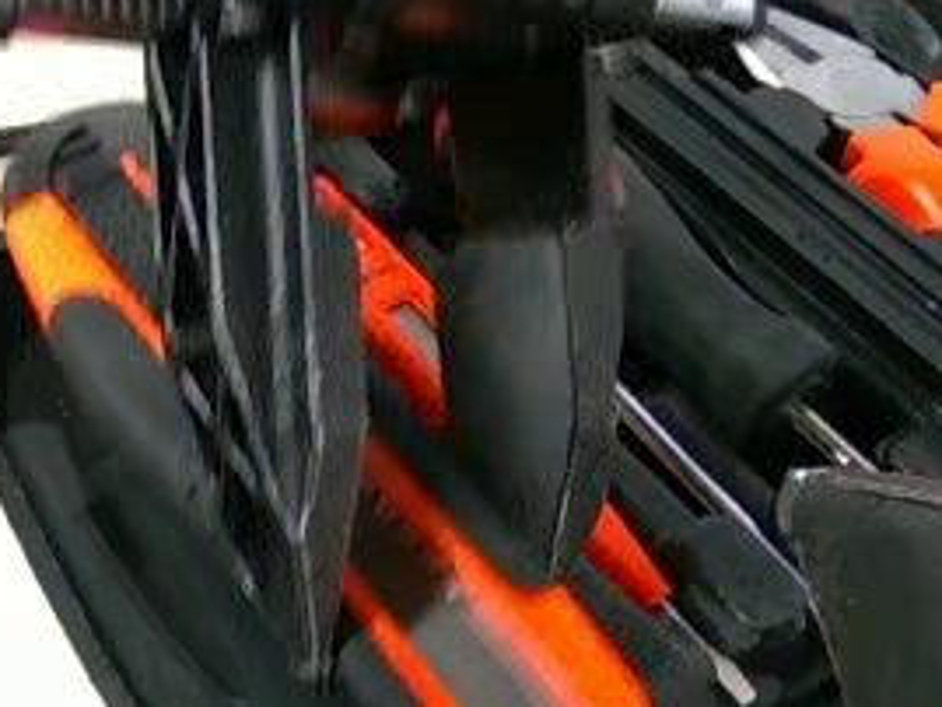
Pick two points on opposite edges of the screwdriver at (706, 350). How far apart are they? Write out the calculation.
True size ≈ 1.9 cm
Opposite edges: (675, 384), (754, 300)
Size in pixels = sqrt((754 - 675)^2 + (384 - 300)^2) = 115 px
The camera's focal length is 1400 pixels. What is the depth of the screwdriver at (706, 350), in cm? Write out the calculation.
Depth = focal length * true size / size in pixels = 1400 * 1.9 / 115 = 23.1 cm
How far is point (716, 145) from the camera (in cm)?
25.7
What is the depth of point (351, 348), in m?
0.16
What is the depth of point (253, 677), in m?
0.20
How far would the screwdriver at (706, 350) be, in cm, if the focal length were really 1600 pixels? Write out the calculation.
Depth = focal length * true size / size in pixels = 1600 * 1.9 / 115 = 26.4 cm
